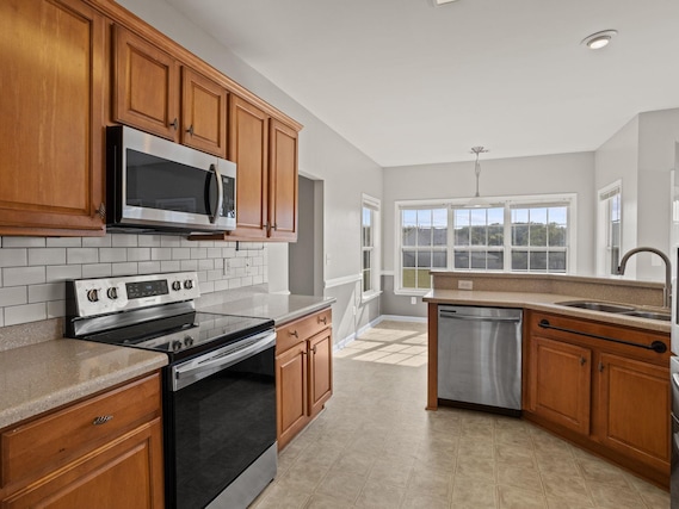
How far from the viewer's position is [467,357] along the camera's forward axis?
315 centimetres

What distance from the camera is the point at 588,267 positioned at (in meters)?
5.92

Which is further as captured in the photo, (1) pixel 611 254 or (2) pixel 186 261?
(1) pixel 611 254

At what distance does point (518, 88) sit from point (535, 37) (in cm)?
92

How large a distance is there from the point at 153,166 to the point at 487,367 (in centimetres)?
268

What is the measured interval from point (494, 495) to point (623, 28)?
294 centimetres

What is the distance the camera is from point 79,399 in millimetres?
1225

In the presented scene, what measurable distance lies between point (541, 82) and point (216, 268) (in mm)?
3088

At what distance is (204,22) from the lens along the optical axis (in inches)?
98.2

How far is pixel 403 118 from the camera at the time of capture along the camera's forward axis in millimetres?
4377

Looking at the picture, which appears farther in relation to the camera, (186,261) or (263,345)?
(186,261)

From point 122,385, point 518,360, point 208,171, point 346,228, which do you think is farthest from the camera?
point 346,228

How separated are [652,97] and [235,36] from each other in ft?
12.3

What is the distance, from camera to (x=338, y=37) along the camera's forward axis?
8.75ft

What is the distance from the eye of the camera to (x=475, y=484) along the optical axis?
226cm

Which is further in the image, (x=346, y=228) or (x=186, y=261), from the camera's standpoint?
(x=346, y=228)

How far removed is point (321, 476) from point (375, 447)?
477 mm

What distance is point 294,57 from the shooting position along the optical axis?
2960 millimetres

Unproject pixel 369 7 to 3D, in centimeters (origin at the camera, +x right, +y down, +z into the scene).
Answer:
(17, -144, 234)

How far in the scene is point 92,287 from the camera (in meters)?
1.84

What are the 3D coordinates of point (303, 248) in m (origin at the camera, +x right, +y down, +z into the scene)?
(-0.41, -0.07, 4.63)

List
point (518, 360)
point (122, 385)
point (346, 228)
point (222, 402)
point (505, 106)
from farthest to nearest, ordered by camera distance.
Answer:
point (346, 228)
point (505, 106)
point (518, 360)
point (222, 402)
point (122, 385)

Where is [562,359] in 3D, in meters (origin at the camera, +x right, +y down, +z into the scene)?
(1.51, 0.71, 2.73)
